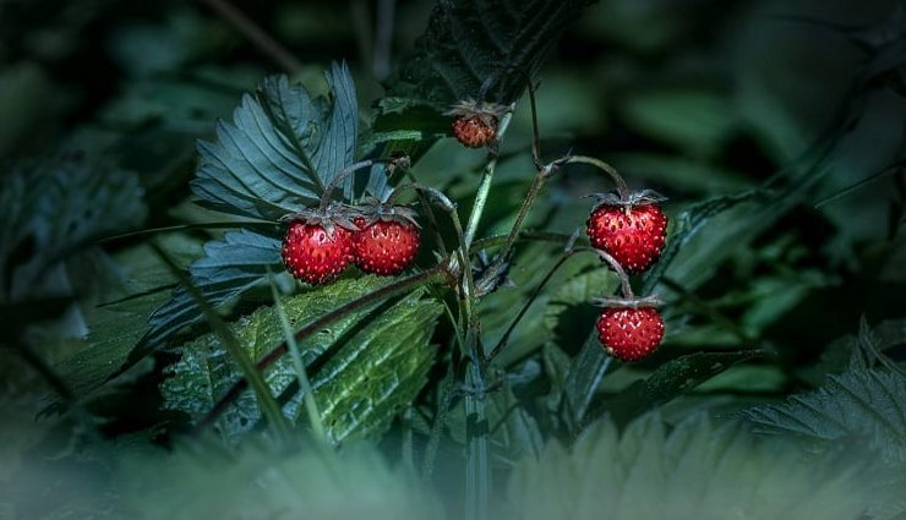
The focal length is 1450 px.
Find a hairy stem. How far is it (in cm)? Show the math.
Location: (485, 185)
Endpoints: (465, 247), (507, 113)
Size in pixels = sqrt((507 - 465)^2 + (247 - 113)^2) = 140 px
True size ≈ 2.4 cm
Distance = focal length * true size / size in pixels = 1450 * 2.4 / 140 = 24.9 cm
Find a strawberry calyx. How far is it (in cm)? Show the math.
Location: (326, 217)
Endpoints: (282, 217), (354, 218)
Size in pixels = sqrt((354 - 282)^2 + (218 - 217)^2) = 72 px
True size ≈ 1.2 cm
Distance = focal length * true size / size in pixels = 1450 * 1.2 / 72 = 24.2 cm
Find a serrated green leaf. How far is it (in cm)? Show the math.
Location: (338, 382)
Endpoints: (162, 389), (426, 345)
Size in pixels = sqrt((426 - 162)^2 + (389 - 345)^2) = 268 px
True size ≈ 4.6 cm
Distance = focal length * true size / size in pixels = 1450 * 4.6 / 268 = 24.9 cm
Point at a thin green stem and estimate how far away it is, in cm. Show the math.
Location: (299, 367)
Endpoints: (268, 269), (323, 444)
Size in pixels = sqrt((323 - 268)^2 + (444 - 269)^2) = 183 px
True size ≈ 2.7 cm
Distance = focal length * true size / size in pixels = 1450 * 2.7 / 183 = 21.4 cm
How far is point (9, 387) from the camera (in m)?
0.292
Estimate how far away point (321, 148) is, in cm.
24.8
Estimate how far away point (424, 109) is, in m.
0.249
